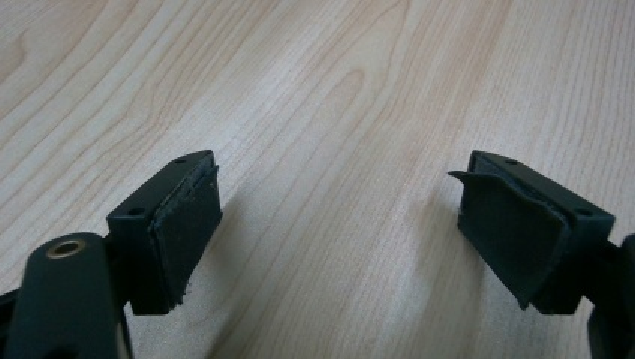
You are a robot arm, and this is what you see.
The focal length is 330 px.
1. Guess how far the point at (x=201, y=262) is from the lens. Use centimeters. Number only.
10.1
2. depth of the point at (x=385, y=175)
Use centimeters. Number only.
11.2
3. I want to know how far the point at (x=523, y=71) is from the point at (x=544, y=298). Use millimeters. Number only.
98
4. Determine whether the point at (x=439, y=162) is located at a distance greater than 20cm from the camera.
no
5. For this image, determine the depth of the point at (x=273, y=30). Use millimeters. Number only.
137
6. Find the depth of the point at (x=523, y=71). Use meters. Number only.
0.130
